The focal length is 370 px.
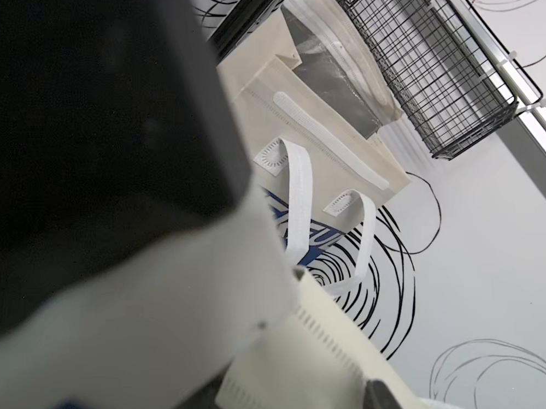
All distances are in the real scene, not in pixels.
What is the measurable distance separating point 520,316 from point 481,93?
289 mm

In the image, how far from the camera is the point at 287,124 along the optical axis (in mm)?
266

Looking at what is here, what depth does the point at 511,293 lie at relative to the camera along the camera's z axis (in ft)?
1.614

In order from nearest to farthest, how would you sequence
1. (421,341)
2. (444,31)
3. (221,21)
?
(444,31) → (421,341) → (221,21)

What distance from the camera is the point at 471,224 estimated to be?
20.17 inches

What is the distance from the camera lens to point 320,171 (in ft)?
0.987

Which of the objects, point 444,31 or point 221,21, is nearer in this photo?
point 444,31

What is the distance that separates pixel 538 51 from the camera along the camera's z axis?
451 millimetres

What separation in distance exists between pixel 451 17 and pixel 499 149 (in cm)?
17.9

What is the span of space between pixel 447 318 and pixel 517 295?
99 millimetres

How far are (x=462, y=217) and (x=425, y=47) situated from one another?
0.231 m

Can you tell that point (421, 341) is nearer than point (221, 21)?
Yes

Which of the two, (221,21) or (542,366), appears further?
(221,21)

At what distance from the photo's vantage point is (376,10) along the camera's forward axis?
0.517 metres

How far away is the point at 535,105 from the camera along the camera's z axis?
41.7 cm

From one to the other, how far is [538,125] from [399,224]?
0.731 ft

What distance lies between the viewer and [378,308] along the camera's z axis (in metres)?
0.591

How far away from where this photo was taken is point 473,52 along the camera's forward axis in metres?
0.450

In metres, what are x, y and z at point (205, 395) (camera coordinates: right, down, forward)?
(-0.015, 0.041, 0.088)

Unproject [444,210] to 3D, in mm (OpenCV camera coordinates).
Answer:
(256, 8, 530)

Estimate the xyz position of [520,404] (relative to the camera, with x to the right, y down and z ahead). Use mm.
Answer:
(345, 259, 496)

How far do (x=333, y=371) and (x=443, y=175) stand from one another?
19.45 inches

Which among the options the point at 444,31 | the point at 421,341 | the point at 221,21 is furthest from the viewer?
the point at 221,21
